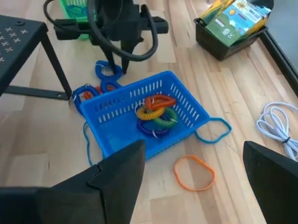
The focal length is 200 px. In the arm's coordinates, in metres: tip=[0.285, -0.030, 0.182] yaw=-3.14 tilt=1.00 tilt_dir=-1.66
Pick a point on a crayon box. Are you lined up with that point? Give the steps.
Crayon box: at (234, 23)
Going straight down, the gripper lands at: (166, 214)
Error right in the picture ≈ 0.123 m
Error up in the picture ≈ 0.354 m
Picture right, in the arm's axes = (cos(yaw), sin(yaw)) = (cos(-3.14), sin(-3.14)) = (-1.000, -0.002)
Picture up, in the arm's axes = (-sin(yaw), cos(yaw)) = (0.002, -1.000)
Move = error right × picture right + error up × picture up = 0.123 × (-1.000, -0.002) + 0.354 × (0.002, -1.000) = (-0.122, -0.354) m
Target = tip + move = (0.285, -0.030) + (-0.122, -0.354) = (0.163, -0.384) m
Distance to move = √((-0.122)² + (-0.354)²) = 0.374 m
Lined up (within 0.02 m)? 0.374 ≥ 0.02, so no
